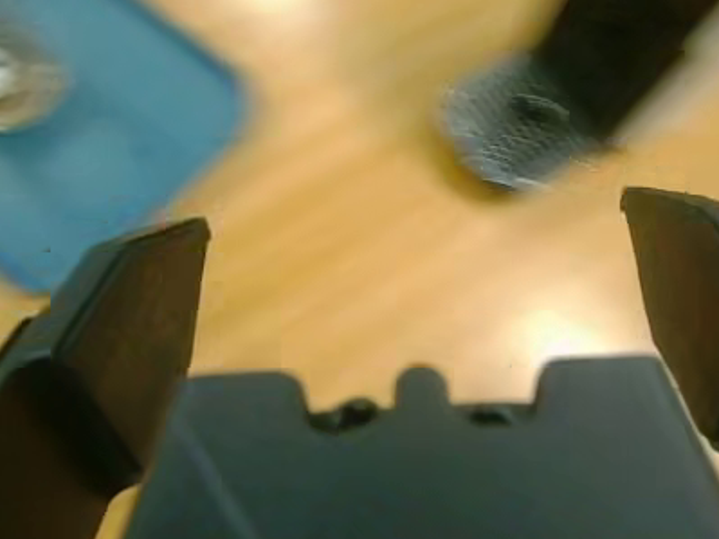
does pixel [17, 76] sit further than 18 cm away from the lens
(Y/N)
Y.
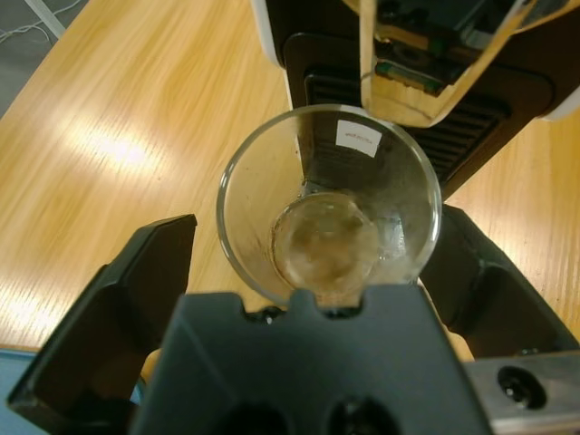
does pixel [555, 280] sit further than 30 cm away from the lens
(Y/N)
N.
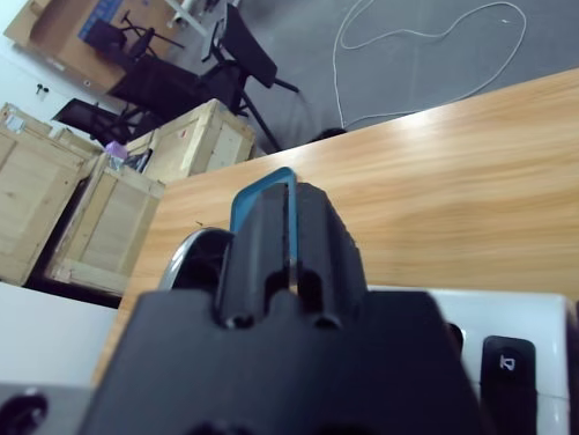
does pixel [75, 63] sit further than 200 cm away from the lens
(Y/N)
Y.
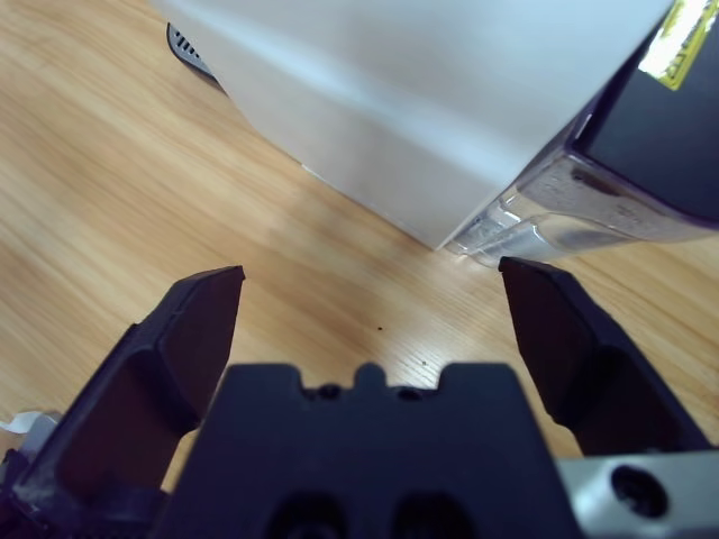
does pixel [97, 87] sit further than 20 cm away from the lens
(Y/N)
Y.
